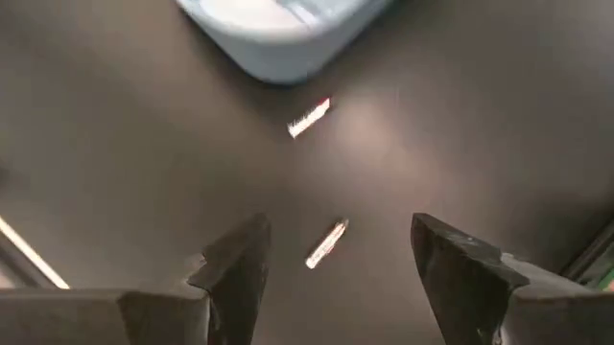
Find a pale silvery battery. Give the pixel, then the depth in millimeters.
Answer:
(326, 243), 253 millimeters

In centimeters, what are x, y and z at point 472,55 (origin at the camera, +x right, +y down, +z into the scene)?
(13.7, -10.0, 25.9)

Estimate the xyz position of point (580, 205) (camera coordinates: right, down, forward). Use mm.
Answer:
(224, 26, 254)

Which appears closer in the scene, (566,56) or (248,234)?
(248,234)

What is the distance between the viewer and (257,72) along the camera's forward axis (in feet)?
0.815

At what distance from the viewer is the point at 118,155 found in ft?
0.840

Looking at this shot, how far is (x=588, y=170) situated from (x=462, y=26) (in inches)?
6.24

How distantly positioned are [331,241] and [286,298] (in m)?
0.058

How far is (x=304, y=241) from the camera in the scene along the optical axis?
0.831 feet

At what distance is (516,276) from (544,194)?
245mm

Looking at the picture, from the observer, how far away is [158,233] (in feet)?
0.831

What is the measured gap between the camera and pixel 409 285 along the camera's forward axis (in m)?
0.251

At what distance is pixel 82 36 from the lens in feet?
0.854

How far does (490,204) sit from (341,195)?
123mm

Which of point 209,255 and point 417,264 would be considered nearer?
point 209,255

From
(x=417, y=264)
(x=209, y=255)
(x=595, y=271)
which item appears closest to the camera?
(x=209, y=255)

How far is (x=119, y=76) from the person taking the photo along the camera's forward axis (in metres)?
0.259

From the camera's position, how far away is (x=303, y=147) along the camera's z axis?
0.842 feet
